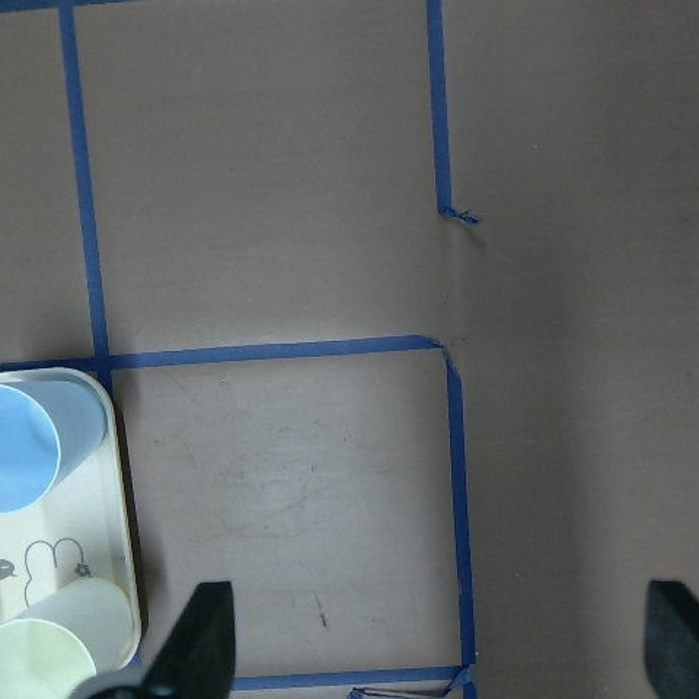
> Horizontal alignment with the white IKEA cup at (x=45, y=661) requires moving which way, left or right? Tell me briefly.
Easy: left.
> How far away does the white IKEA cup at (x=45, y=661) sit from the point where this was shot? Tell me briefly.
I'd say 45.9 centimetres.
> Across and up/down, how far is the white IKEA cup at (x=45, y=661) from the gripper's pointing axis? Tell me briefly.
Go 25.2 centimetres left and 18.7 centimetres down.
